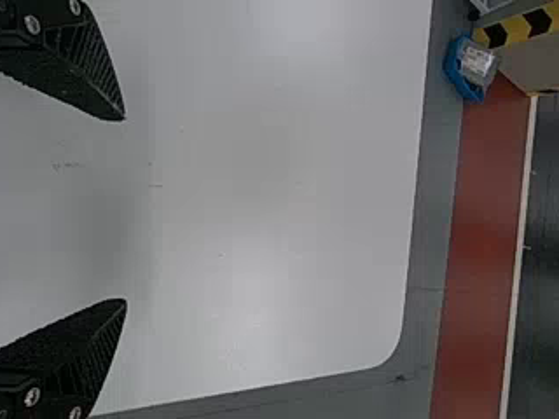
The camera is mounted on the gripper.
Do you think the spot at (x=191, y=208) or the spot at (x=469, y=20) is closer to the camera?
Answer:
the spot at (x=191, y=208)
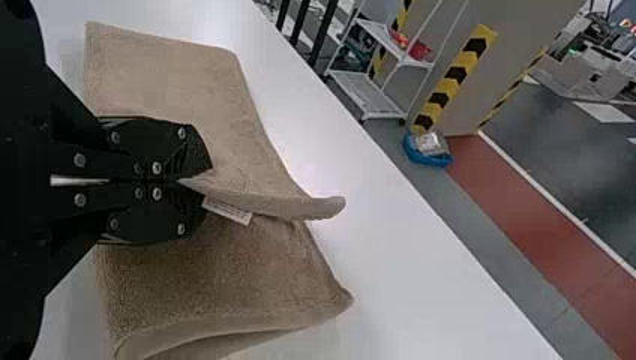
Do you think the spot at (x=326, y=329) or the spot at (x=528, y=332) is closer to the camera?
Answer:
the spot at (x=326, y=329)
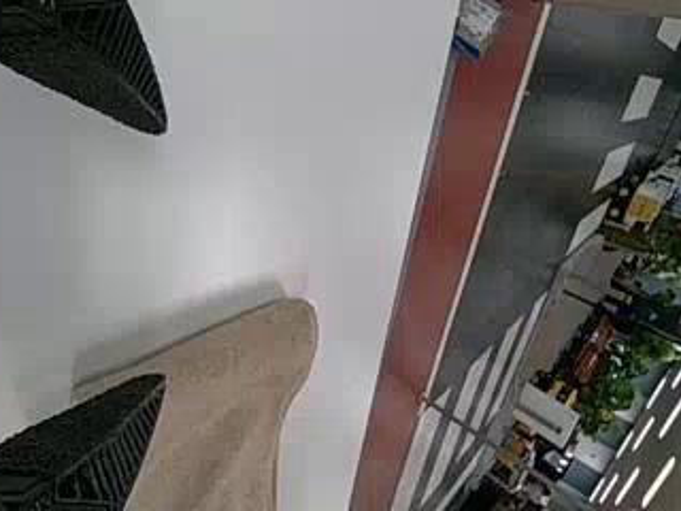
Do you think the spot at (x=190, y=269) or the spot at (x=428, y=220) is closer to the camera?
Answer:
the spot at (x=190, y=269)
